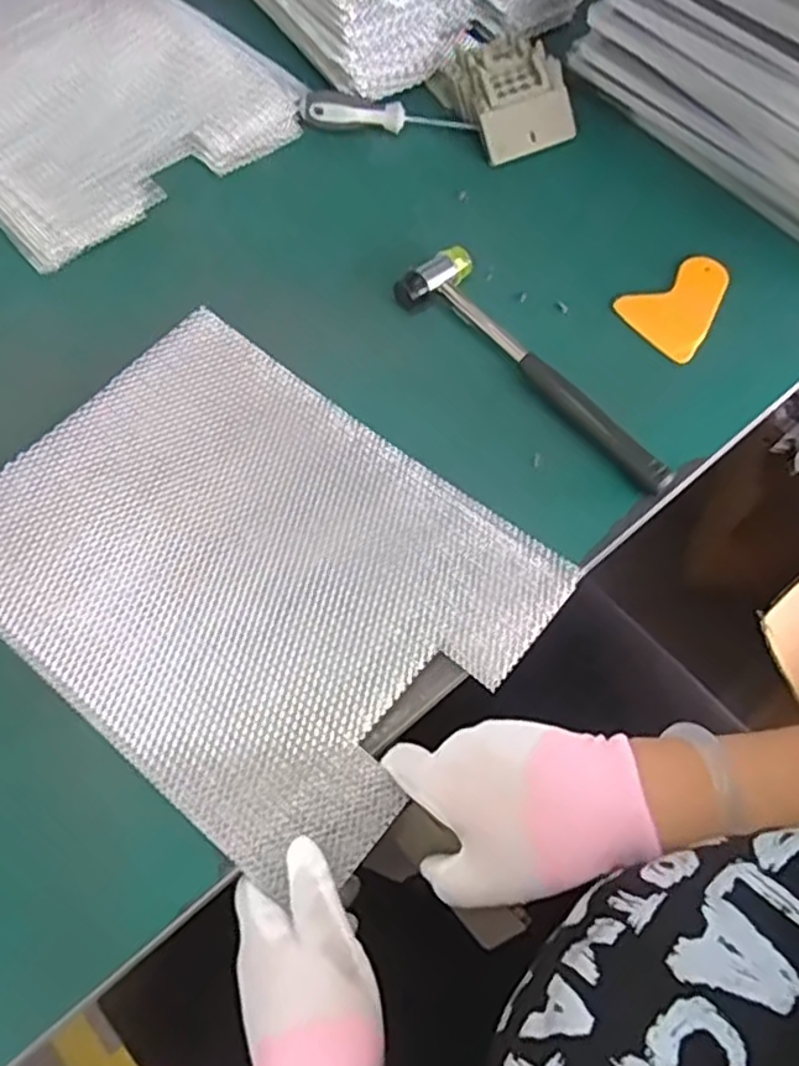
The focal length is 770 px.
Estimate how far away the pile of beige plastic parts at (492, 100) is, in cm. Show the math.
Edges: (441, 105), (561, 63)
True size ~ 11.0 cm
Size in pixels = sqrt((561 - 441)**2 + (105 - 63)**2) = 127 px
Depth = focal length * true size / size in pixels = 770 * 11.0 / 127 = 66.7 cm
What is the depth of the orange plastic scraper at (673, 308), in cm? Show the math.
Edges: (714, 258), (643, 340)
True size ~ 8.4 cm
Size in pixels = sqrt((714 - 643)**2 + (340 - 258)**2) = 108 px
Depth = focal length * true size / size in pixels = 770 * 8.4 / 108 = 59.9 cm
